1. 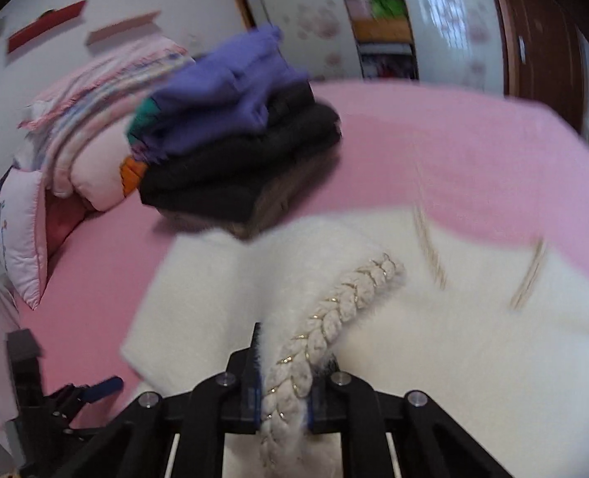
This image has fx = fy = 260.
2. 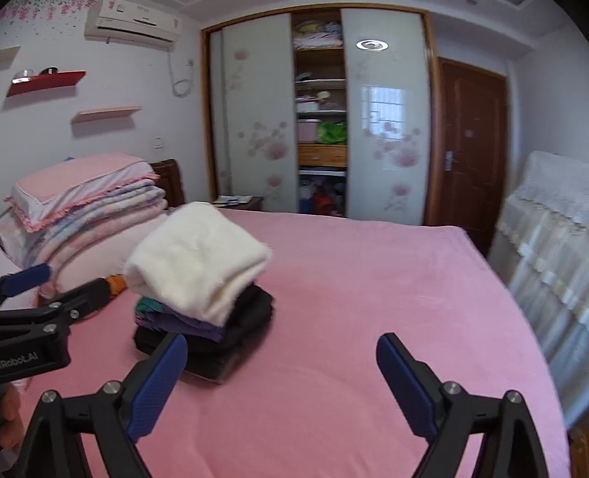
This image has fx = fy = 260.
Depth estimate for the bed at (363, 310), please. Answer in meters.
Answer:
About 0.724 m
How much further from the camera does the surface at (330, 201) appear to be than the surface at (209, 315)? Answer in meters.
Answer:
About 2.043 m
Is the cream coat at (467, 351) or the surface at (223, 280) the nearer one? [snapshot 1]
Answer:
The cream coat at (467, 351)
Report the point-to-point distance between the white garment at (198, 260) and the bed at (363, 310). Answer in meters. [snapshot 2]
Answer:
About 0.499 m
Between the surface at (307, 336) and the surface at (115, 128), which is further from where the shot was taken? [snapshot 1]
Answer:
The surface at (115, 128)
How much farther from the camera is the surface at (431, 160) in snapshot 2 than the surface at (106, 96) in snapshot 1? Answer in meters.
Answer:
1.325 m
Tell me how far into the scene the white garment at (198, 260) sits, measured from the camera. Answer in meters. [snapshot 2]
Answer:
About 0.488 m
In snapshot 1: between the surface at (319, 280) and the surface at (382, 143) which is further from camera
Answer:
The surface at (382, 143)
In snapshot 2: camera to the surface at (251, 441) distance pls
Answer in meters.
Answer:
About 0.348 m
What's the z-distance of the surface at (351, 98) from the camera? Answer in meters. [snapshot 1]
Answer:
About 0.872 m
